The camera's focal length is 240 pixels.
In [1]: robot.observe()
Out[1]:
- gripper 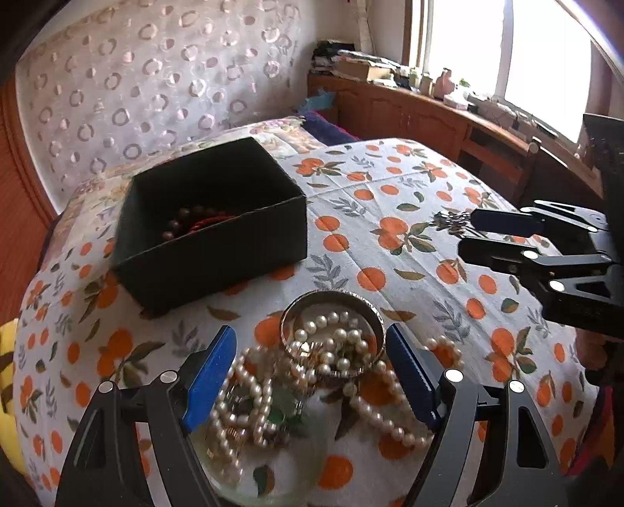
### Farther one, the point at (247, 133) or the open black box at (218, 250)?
the point at (247, 133)

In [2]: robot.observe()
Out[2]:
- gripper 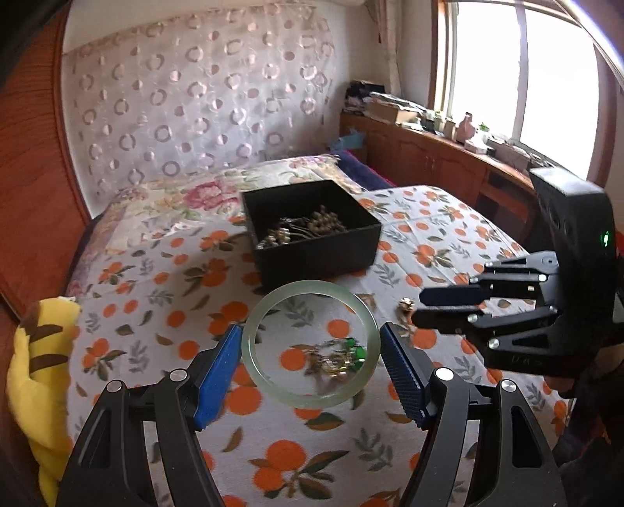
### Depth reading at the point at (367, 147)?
1.838 m

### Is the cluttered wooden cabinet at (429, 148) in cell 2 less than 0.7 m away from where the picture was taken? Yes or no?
no

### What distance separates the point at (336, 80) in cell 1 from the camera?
1.467 m

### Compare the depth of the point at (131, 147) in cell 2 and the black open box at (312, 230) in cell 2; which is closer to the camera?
the black open box at (312, 230) in cell 2

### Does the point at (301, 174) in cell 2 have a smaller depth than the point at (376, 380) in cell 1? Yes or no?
no

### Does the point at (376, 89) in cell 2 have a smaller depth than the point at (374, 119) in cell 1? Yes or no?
no

